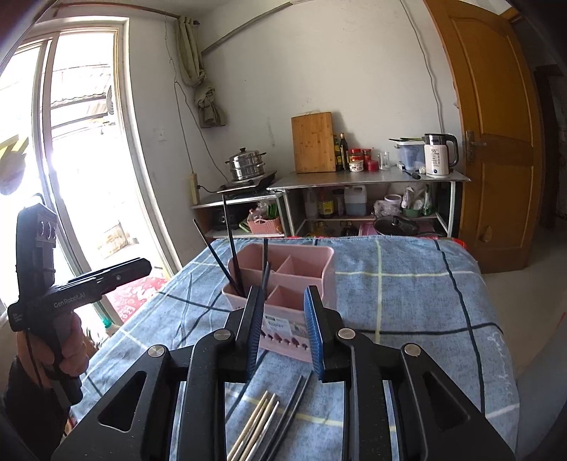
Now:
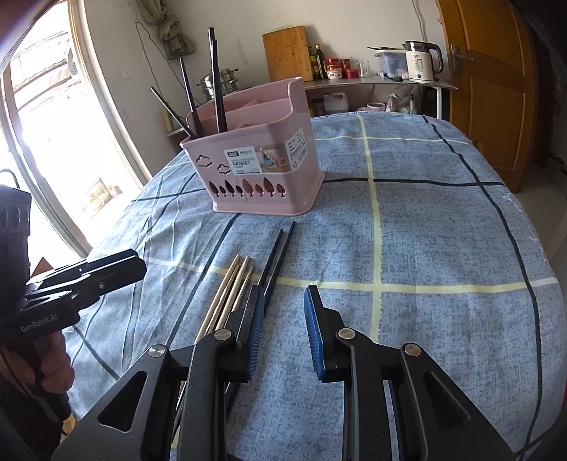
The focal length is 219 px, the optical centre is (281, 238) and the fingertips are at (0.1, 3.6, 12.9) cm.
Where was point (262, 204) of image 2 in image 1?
[288, 349]
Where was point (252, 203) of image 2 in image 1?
[279, 346]
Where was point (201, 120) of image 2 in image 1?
[241, 267]
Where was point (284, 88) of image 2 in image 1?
[317, 253]
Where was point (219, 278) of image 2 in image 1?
[252, 407]
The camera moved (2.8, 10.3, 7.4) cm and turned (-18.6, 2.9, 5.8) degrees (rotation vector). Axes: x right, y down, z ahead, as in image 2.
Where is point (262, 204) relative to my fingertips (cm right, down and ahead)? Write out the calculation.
Match in image 1: (288, 349)
Lens distortion: too large to triangulate
Depth ≈ 25.9 cm
Right of the camera = (x − centre x) × depth / focal length = (262 − 281) × 25.9 / 219 = -2.2 cm
Down from the camera = (y − centre y) × depth / focal length = (204 − 238) × 25.9 / 219 = -4.0 cm
Offset = (right, down, depth) − fingertips = (-2.2, -4.0, 25.9) − (0.1, 3.6, 12.9) = (-2.3, -7.6, 13.0) cm
Would the fingertips close on that exact spot? no
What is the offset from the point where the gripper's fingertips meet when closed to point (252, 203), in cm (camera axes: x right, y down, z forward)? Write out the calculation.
Match in image 1: (279, 346)
Lens distortion: too large to triangulate
Depth ≈ 26.5 cm
Right of the camera = (x − centre x) × depth / focal length = (252 − 281) × 26.5 / 219 = -3.5 cm
Down from the camera = (y − centre y) × depth / focal length = (203 − 238) × 26.5 / 219 = -4.2 cm
Offset = (right, down, depth) − fingertips = (-3.5, -4.2, 26.5) − (0.1, 3.6, 12.9) = (-3.6, -7.8, 13.6) cm
Would the fingertips close on that exact spot? no
